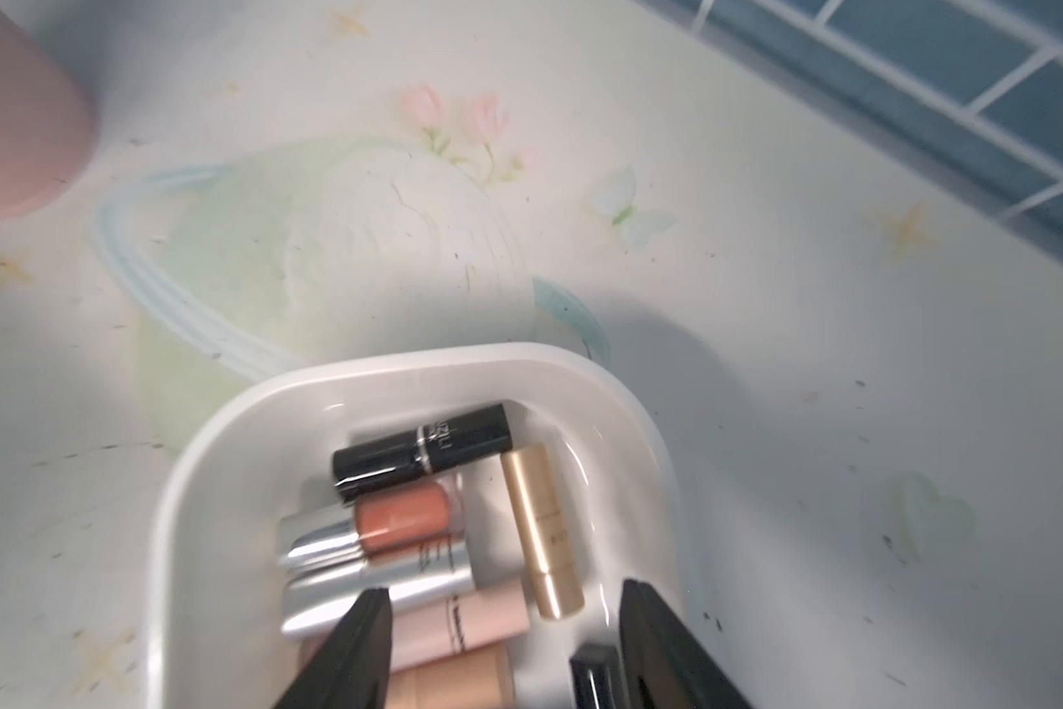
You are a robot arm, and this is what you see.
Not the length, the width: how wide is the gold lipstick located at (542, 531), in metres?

0.020 metres

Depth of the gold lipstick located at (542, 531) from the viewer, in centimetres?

18.5 centimetres

